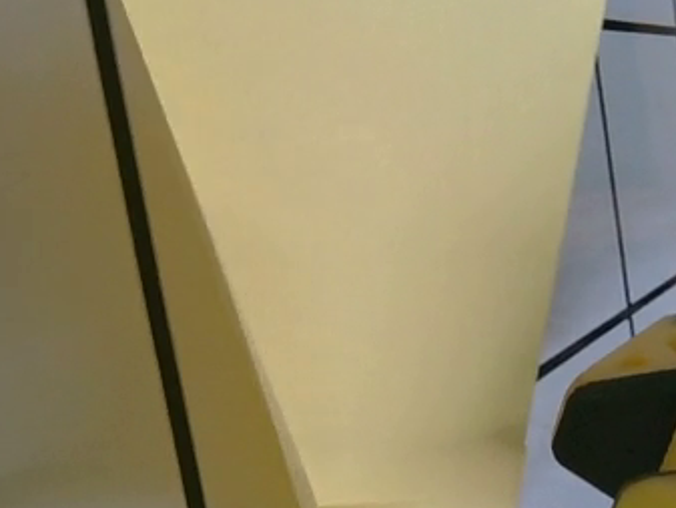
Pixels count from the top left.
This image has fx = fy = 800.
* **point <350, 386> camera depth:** 4.3in
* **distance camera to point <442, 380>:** 4.5in
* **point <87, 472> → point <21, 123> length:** 2.0in
